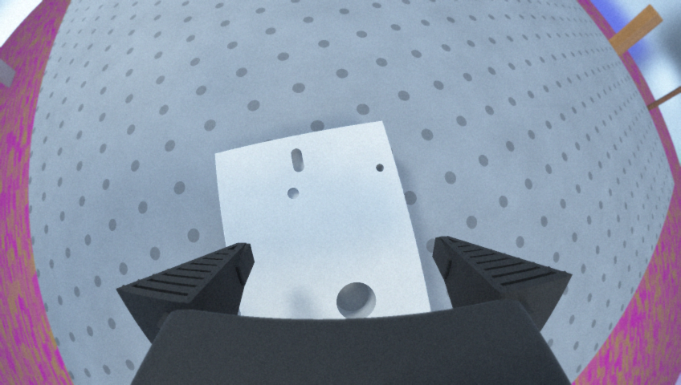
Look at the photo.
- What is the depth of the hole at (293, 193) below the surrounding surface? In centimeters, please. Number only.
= 0.3
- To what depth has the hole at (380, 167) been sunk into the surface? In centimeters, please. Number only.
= 0.7
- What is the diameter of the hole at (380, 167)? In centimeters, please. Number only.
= 0.5
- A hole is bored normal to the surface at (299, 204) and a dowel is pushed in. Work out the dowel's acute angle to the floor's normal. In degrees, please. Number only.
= 0
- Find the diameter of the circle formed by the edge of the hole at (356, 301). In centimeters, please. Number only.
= 2.0
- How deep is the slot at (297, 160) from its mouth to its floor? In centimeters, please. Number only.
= 0.7
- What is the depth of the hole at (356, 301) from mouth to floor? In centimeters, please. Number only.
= 2.1
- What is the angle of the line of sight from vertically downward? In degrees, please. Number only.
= 13
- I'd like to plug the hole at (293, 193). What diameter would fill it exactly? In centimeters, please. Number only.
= 0.6
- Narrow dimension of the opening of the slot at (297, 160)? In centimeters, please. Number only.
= 0.6
